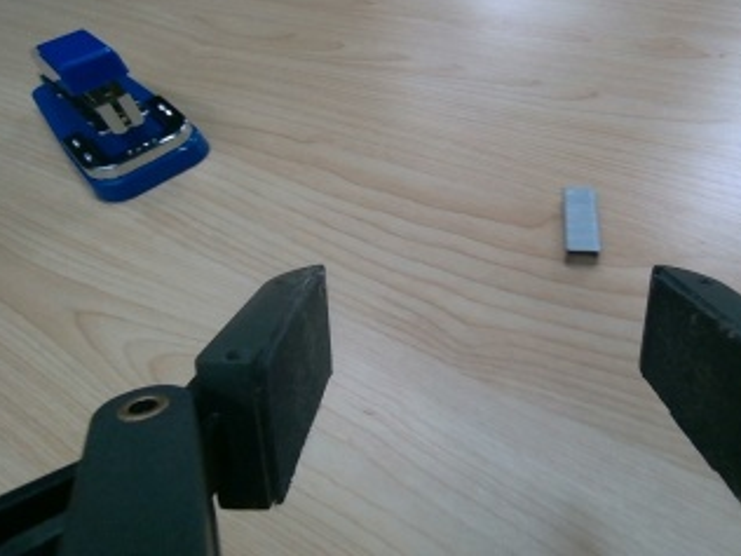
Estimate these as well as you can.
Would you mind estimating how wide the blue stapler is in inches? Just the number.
1.9
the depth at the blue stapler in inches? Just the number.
9.6
